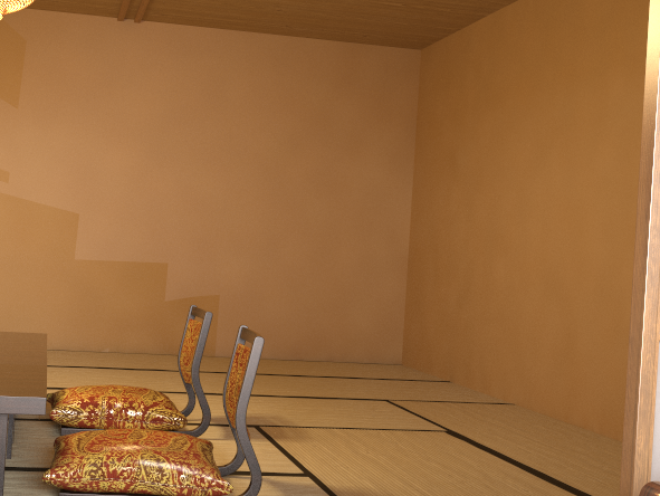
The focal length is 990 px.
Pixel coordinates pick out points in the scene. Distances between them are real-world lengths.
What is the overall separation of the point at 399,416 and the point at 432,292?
2.26 meters

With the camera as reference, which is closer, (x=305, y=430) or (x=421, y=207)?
(x=305, y=430)

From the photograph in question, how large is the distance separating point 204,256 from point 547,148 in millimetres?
2804

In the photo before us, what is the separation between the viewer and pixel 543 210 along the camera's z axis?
5889 mm

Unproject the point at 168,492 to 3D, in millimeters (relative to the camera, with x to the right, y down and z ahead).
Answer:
(-499, 753, 3022)

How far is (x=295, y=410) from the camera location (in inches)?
204

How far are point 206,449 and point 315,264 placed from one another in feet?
14.6

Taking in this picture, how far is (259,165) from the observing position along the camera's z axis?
299 inches

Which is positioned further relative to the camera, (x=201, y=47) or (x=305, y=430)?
(x=201, y=47)

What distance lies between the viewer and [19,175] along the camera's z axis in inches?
280

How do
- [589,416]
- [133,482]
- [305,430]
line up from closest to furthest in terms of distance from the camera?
[133,482]
[305,430]
[589,416]

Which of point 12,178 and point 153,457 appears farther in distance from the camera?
point 12,178

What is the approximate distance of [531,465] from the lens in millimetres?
4201

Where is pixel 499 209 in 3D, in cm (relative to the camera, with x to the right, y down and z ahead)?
(107, -24, 643)

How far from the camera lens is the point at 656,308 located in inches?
68.7

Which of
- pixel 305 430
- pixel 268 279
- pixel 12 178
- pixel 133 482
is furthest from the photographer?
pixel 268 279

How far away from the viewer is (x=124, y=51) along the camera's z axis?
731cm

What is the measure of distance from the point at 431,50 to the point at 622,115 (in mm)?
2800

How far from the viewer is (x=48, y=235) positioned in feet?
23.5

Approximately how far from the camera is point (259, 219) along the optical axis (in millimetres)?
7607

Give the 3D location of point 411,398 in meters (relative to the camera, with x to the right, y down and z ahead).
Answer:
(0.48, 0.90, 6.00)

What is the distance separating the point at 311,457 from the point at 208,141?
3.97m

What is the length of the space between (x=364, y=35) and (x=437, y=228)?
1556 mm
